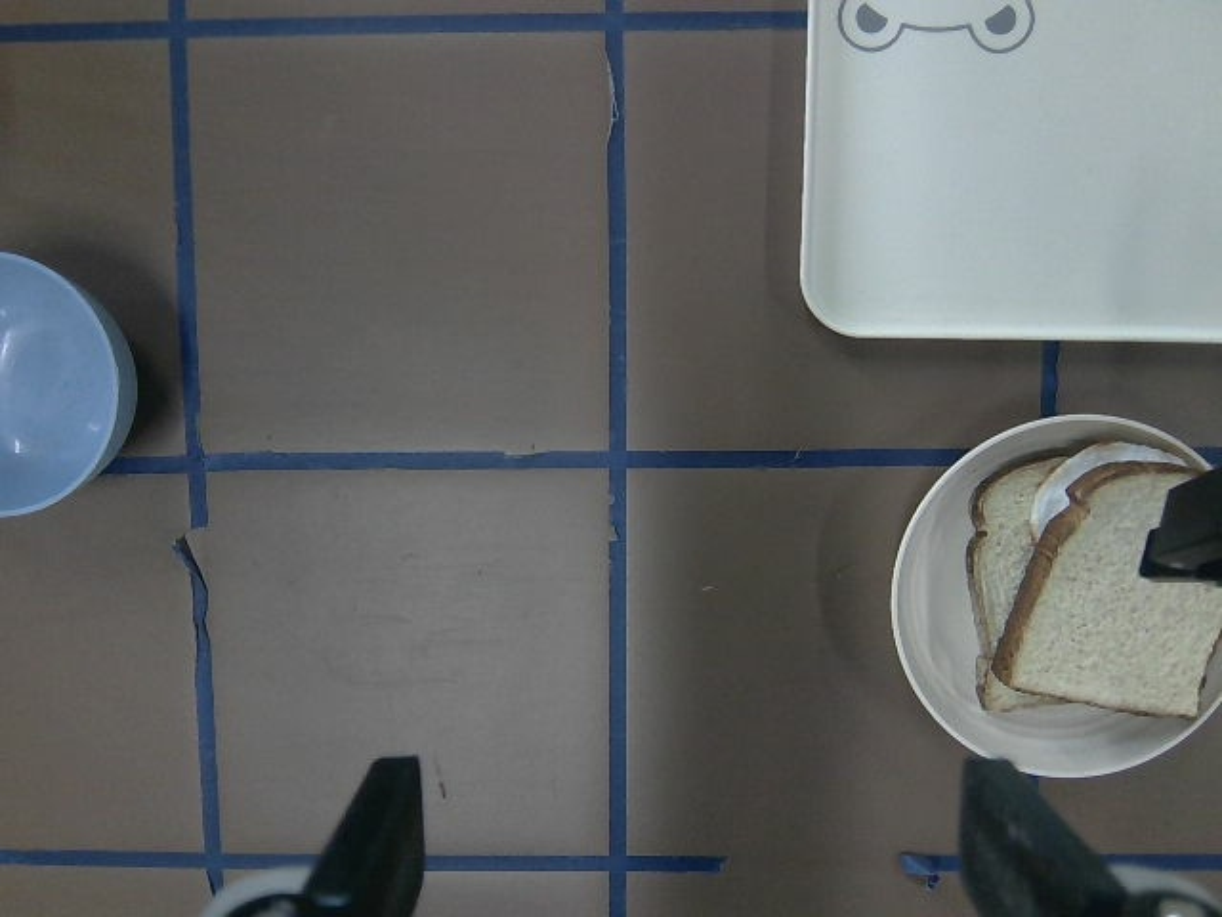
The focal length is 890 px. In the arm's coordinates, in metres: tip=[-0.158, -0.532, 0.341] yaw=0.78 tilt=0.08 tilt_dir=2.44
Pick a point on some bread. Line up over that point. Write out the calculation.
Bread: at (1096, 635)
Spot straight below the gripper: (648, 541)
Offset right in the image ≈ 0.236 m
Offset up in the image ≈ -0.052 m
Image right, in the arm's axes = (cos(yaw), sin(yaw)) = (cos(0.78), sin(0.78)) = (0.711, 0.703)
Image up, in the arm's axes = (-sin(yaw), cos(yaw)) = (-0.703, 0.711)
Move = offset right * image right + offset up * image up = 0.236 * (0.711, 0.703) + (-0.052) * (-0.703, 0.711) = (0.204, 0.129) m
Target = tip + move = (-0.158, -0.532) + (0.204, 0.129) = (0.046, -0.403) m
Length of the move = sqrt(0.204^2 + 0.129^2) = 0.241 m
Already lined up (within 0.02 m)? 0.241 >= 0.02, so no
